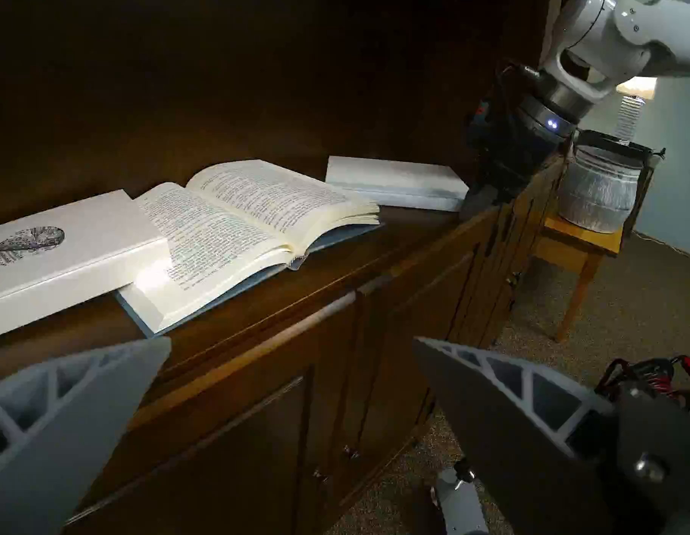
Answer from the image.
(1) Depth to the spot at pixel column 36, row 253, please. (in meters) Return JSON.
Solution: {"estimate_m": 0.283}
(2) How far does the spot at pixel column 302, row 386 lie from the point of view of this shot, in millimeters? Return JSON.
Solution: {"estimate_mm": 384}
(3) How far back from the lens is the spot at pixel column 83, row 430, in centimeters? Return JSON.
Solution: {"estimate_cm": 6.9}
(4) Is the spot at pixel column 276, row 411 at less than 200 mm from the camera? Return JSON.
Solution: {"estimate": false}
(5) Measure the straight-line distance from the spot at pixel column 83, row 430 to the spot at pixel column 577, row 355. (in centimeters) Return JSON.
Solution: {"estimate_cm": 176.3}
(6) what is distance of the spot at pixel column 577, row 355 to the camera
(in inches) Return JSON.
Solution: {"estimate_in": 58.6}
